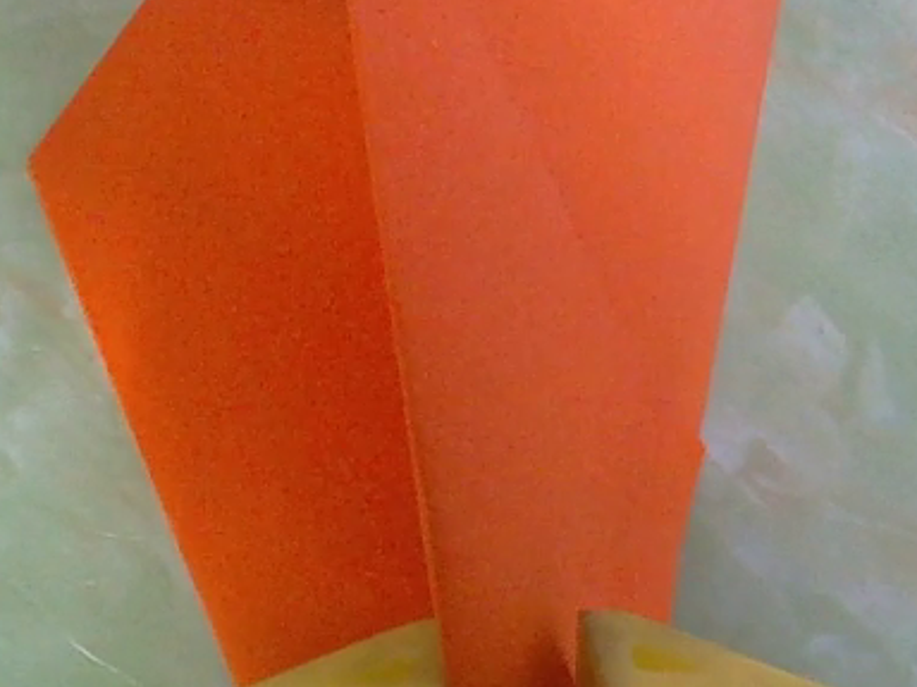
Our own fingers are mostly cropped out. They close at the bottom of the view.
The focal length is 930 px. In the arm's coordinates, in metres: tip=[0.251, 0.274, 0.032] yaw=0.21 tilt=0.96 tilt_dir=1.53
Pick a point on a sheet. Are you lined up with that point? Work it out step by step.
Sheet: pixel (524, 201)
Going straight down, the gripper lands at: (523, 661)
Error right in the image ≈ -0.004 m
Error up in the image ≈ 0.046 m
Image right, in the arm's axes = (cos(yaw), sin(yaw)) = (cos(0.21), sin(0.21)) = (0.978, 0.208)
Image up, in the arm's axes = (-sin(yaw), cos(yaw)) = (-0.208, 0.978)
Move = error right × image right + error up × image up = -0.004 × (0.978, 0.208) + 0.046 × (-0.208, 0.978) = (-0.013, 0.044) m
New position = tip + move = (0.251, 0.274) + (-0.013, 0.044) = (0.238, 0.318) m
Distance to move = √((-0.013)² + 0.044²) = 0.046 m
Lined up (within 0.02 m)? 0.046 ≥ 0.02, so no
